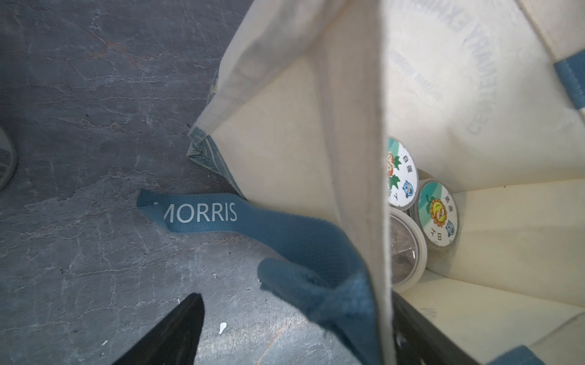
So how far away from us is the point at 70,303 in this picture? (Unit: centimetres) 17.3 cm.
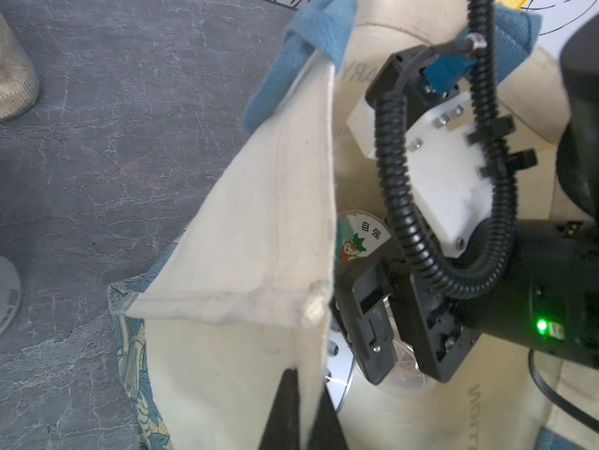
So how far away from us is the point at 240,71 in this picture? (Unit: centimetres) 37.0 cm.
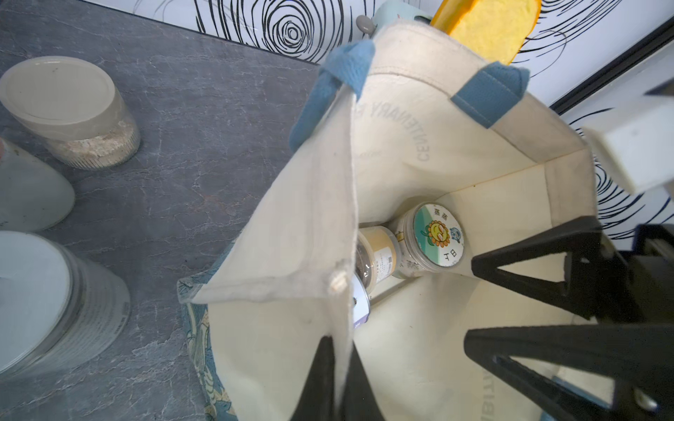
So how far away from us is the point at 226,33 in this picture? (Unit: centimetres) 43.2 cm.
